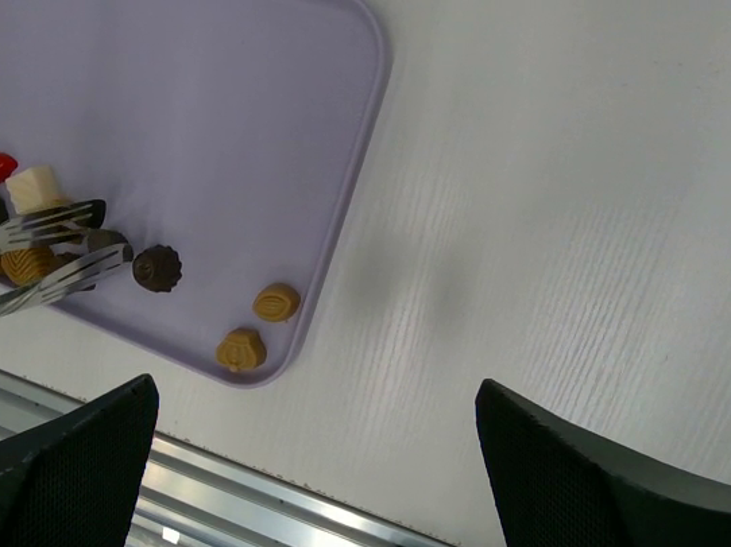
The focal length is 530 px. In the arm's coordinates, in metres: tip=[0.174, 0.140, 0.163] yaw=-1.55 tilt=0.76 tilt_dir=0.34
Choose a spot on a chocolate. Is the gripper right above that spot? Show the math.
Chocolate: pixel (155, 266)
Spot straight below the gripper: (398, 314)
Gap right in the picture ~ -0.139 m
Gap up in the picture ~ 0.025 m
Picture right, in the arm's axes = (cos(yaw), sin(yaw)) = (cos(-1.55), sin(-1.55)) = (0.021, -1.000)
Picture up, in the arm's axes = (-sin(yaw), cos(yaw)) = (1.000, 0.021)
Move = gap right * picture right + gap up * picture up = -0.139 * (0.021, -1.000) + 0.025 * (1.000, 0.021) = (0.022, 0.140) m
Target = tip + move = (0.174, 0.140) + (0.022, 0.140) = (0.196, 0.280) m
Length of the move = sqrt(0.022**2 + 0.140**2) = 0.142 m
Lined up (within 0.02 m)? 0.142 >= 0.02, so no
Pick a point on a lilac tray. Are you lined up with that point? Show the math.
Lilac tray: pixel (216, 117)
Spot straight below the gripper: (398, 314)
Gap right in the picture ~ -0.105 m
Gap up in the picture ~ 0.108 m
Picture right, in the arm's axes = (cos(yaw), sin(yaw)) = (cos(-1.55), sin(-1.55)) = (0.021, -1.000)
Picture up, in the arm's axes = (-sin(yaw), cos(yaw)) = (1.000, 0.021)
Move = gap right * picture right + gap up * picture up = -0.105 * (0.021, -1.000) + 0.108 * (1.000, 0.021) = (0.106, 0.107) m
Target = tip + move = (0.174, 0.140) + (0.106, 0.107) = (0.280, 0.247) m
Length of the move = sqrt(0.106**2 + 0.107**2) = 0.151 m
Lined up (within 0.02 m)? 0.151 >= 0.02, so no
